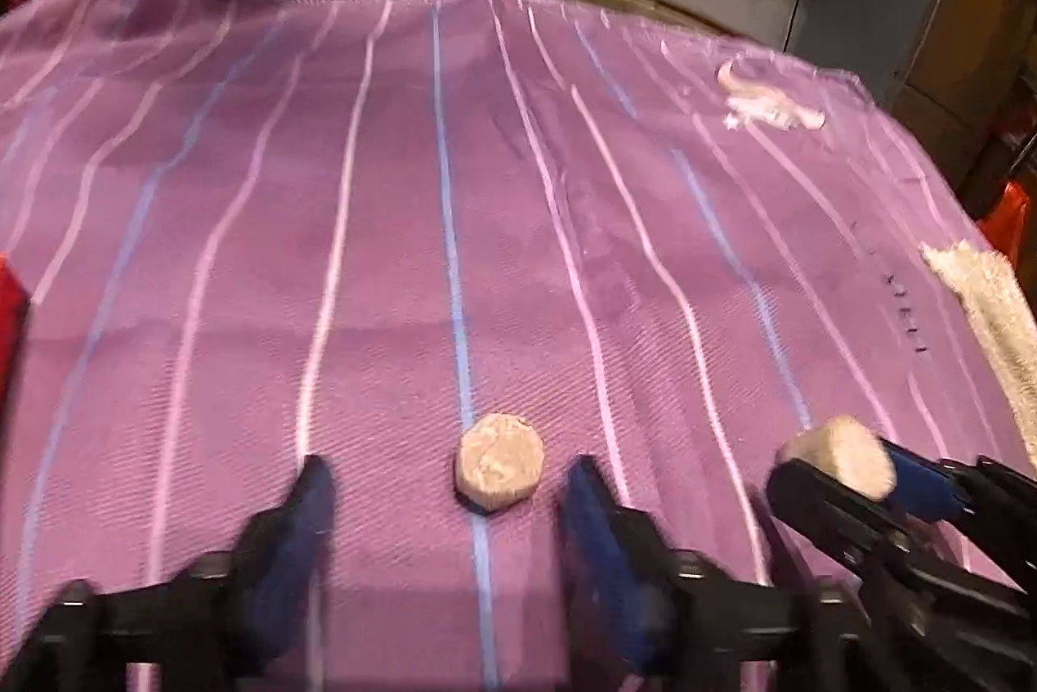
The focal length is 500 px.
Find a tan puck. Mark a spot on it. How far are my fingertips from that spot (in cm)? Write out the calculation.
Where the fingertips would meet: pixel (449, 464), depth ≈ 13.1 cm
Tan puck: pixel (500, 453), depth ≈ 11.8 cm
Ahead = object depth - fingertip depth = 11.8 - 13.1 = -1.3 cm
Right of the fingertips ≈ 1.2 cm
Down from the fingertips ≈ -0.6 cm
Total distance = sqrt(ahead^2 + right^2 + down^2) = sqrt((-1.3)^2 + 1.2^2 + (-0.6)^2) = 1.9 cm
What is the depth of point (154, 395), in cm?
13.3
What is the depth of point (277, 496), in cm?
12.1
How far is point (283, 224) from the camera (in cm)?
18.0
